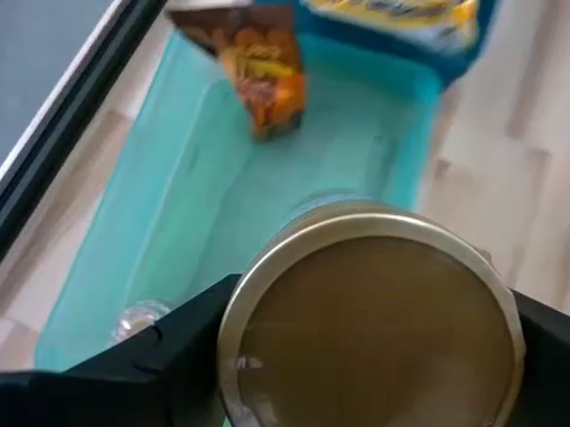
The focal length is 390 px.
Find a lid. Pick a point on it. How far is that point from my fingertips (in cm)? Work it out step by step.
Where the fingertips would meet: at (358, 290), depth ≈ 11.0 cm
Lid: at (370, 336), depth ≈ 7.4 cm
Forward = object depth − fingertip depth = 7.4 − 11.0 = -3.6 cm
Right of the fingertips ≈ -0.1 cm
Down from the fingertips ≈ 0.3 cm
Distance = √(forward² + right² + down²) = √((-3.6)² + (-0.1)² + 0.3²) = 3.6 cm
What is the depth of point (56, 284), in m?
0.284
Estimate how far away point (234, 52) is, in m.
0.244
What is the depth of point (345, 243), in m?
0.072
